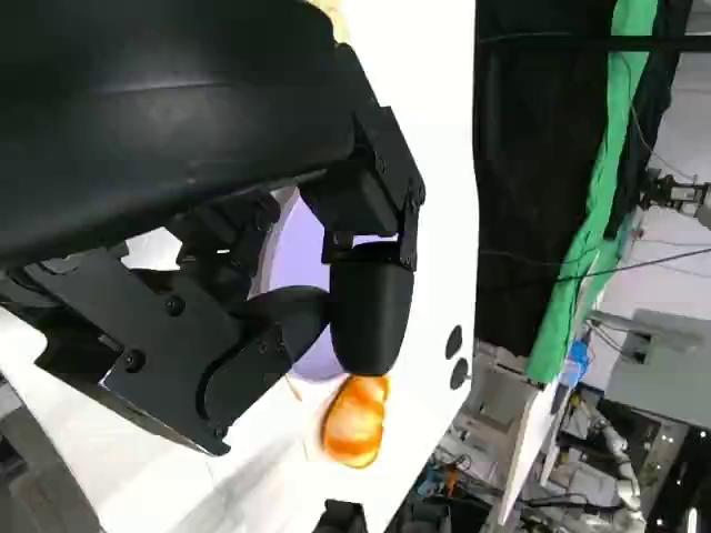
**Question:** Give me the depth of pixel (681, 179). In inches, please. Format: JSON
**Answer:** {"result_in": 43.3}

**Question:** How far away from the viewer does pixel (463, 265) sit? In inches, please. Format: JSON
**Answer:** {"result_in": 25.4}

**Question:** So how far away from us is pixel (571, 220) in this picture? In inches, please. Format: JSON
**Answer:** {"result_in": 34.3}

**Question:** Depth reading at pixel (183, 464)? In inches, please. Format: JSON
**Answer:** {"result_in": 11.7}

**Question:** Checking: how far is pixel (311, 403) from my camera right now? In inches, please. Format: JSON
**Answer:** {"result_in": 16.0}

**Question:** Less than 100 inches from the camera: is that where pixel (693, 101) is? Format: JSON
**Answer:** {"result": true}

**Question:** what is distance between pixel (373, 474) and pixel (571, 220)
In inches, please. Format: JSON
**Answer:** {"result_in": 24.7}

